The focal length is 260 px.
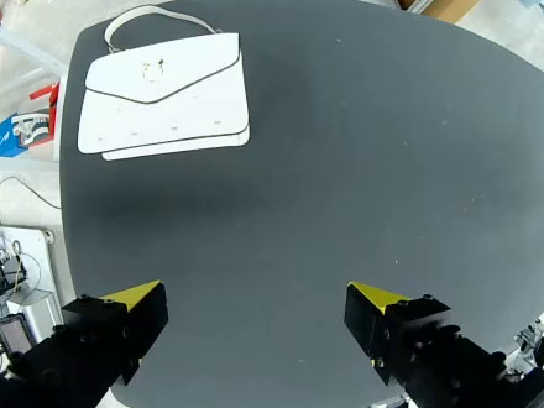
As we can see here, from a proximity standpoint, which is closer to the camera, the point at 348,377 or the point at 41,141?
the point at 348,377

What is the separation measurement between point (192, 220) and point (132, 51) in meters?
0.226

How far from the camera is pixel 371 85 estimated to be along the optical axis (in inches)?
12.52

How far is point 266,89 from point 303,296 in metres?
0.271

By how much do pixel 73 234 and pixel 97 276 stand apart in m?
0.072

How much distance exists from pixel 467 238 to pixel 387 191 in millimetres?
186

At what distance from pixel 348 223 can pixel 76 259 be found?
15.55 inches

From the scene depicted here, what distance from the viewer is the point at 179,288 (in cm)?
31.9

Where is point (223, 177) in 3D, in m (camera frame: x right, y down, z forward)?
(-0.059, -0.032, 0.314)

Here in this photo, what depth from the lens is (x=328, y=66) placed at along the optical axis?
1.027 ft

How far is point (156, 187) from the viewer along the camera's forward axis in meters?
0.309

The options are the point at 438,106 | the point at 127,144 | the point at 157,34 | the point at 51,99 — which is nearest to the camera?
the point at 127,144

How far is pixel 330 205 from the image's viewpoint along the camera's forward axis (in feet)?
1.062

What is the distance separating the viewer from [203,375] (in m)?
0.330

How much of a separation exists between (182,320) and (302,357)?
7.11 inches

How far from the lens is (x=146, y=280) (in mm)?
315

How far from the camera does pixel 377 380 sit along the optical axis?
1.142ft

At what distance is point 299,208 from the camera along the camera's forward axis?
12.66 inches

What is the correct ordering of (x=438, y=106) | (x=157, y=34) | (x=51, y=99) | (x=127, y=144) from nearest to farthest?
(x=127, y=144), (x=157, y=34), (x=438, y=106), (x=51, y=99)

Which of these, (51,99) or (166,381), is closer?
(166,381)

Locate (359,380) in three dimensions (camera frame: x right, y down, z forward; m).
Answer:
(0.149, 0.292, 0.346)

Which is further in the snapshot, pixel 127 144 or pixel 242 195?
pixel 242 195

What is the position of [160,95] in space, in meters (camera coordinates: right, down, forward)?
(-0.118, -0.116, 0.245)
